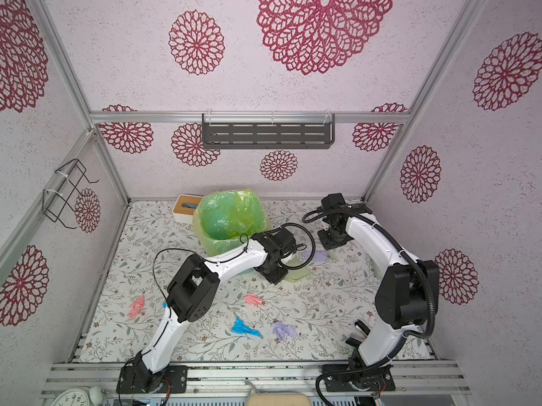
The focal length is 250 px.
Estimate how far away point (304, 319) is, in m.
0.88
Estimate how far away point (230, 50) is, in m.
0.79
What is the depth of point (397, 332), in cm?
54.0
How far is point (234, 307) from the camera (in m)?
0.90
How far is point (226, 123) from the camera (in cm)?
93.8
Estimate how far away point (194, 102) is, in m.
0.92
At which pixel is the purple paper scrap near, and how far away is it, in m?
(282, 330), 0.837 m
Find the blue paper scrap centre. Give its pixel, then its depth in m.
(239, 326), 0.859 m
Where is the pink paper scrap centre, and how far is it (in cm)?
(250, 298), 90.6 cm
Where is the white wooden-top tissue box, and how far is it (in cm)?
(184, 206), 113.3 cm
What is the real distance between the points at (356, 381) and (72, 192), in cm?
100.6
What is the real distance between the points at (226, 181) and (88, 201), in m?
0.58
